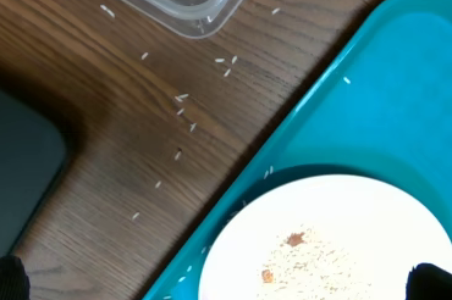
Q1. Looking at the image, is the teal tray @ (450, 120) situated on the gripper's left or right?
A1. Right

Q2. Checking: how far is the teal tray @ (450, 120) from my camera right now, in centimeters?
A2. Roughly 27.8 cm

